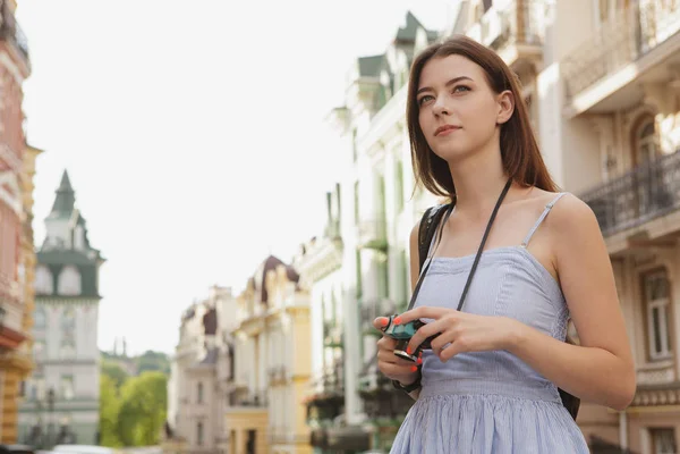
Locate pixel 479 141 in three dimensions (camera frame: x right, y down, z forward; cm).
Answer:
(33, -20, 284)

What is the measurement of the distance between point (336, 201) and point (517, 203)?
143ft

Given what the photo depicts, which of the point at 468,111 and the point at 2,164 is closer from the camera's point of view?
the point at 468,111

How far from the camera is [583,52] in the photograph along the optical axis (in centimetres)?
2202

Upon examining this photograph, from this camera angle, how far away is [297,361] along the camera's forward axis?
5894 cm

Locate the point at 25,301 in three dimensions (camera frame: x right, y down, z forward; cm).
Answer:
(-977, 231, 3681)

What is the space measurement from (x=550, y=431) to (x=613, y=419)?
19610 mm

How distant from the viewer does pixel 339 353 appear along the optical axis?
4688 cm

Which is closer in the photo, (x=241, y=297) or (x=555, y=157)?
(x=555, y=157)

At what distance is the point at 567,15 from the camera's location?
2291 centimetres

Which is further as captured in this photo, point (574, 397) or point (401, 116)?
point (401, 116)

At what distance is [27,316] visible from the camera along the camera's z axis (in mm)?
37094

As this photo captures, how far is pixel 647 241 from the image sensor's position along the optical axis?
1941cm

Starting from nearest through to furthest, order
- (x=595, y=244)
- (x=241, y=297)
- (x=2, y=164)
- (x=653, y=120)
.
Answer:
(x=595, y=244), (x=653, y=120), (x=2, y=164), (x=241, y=297)

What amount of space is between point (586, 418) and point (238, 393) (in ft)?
185

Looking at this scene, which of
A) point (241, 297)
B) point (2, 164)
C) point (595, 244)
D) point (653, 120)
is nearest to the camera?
point (595, 244)

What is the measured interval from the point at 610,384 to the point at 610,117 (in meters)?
20.3

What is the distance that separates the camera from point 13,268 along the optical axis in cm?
3281

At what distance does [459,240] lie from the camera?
9.48ft

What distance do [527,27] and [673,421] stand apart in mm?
8681

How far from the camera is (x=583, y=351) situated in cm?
254

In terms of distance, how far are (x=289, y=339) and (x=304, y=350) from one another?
1354 millimetres

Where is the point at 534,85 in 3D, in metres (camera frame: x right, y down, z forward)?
(3.91, -2.84, 23.88)
